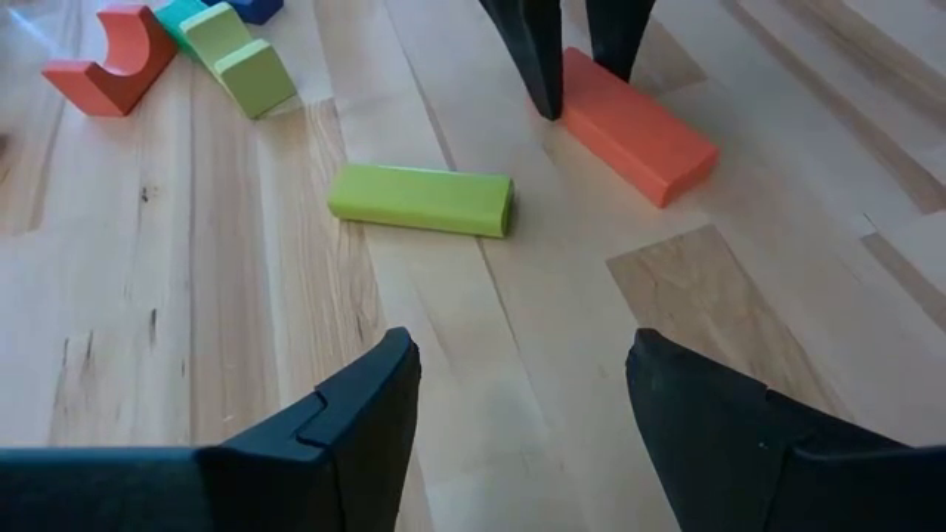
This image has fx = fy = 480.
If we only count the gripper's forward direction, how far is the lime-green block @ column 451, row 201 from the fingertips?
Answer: 3.7 in in the pointing direction.
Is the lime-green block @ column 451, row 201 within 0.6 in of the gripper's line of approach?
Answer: No.
